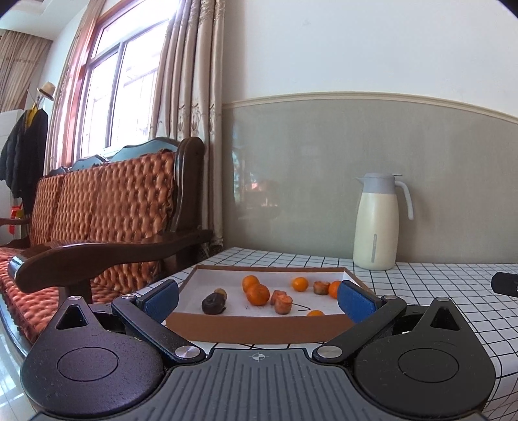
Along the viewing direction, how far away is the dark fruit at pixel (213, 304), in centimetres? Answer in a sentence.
The dark fruit at pixel (213, 304) lies at roughly 38.4 centimetres from the camera.
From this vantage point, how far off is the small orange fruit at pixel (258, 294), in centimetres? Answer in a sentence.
Relative to the camera, the small orange fruit at pixel (258, 294) sits at a depth of 42.4 centimetres.
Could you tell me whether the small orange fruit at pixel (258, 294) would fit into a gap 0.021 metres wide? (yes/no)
no
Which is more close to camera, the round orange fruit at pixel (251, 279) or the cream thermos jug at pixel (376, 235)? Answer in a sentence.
Depth-wise, of the round orange fruit at pixel (251, 279) and the cream thermos jug at pixel (376, 235), the nearer is the round orange fruit.
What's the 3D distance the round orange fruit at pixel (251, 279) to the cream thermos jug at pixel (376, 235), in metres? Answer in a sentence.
The distance separating the round orange fruit at pixel (251, 279) and the cream thermos jug at pixel (376, 235) is roughly 0.372 metres.
